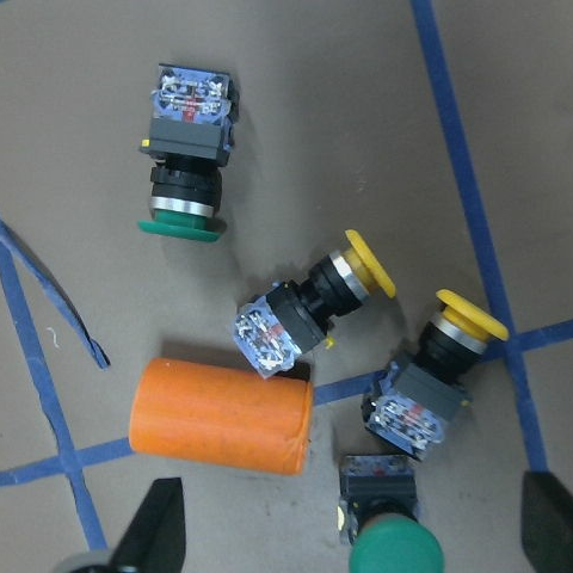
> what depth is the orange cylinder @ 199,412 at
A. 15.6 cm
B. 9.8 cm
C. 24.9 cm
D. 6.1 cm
C
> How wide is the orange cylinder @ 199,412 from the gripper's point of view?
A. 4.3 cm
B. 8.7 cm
A
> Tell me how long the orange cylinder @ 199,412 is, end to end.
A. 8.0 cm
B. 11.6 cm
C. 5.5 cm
A
